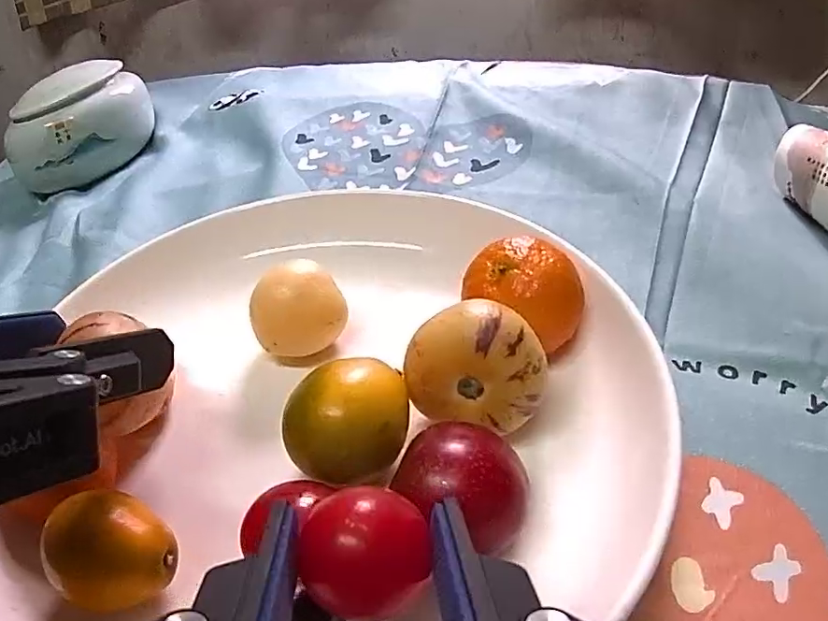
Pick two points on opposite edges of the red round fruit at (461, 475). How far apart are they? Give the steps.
True span: about 3.7 cm
Opposite edges: (411, 442), (524, 517)
Span in the image = sqrt((524 - 411)^2 + (517 - 442)^2) = 136 px
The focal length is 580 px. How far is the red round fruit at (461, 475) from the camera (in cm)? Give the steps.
Distance from the camera = focal length * true span / span in the image = 580 * 3.7 / 136 = 15.8 cm
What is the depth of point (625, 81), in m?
0.40
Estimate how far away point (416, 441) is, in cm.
15.6
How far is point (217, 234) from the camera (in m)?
0.28
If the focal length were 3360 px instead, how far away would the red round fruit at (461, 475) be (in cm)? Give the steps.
Distance from the camera = focal length * true span / span in the image = 3360 * 3.7 / 136 = 91.4 cm
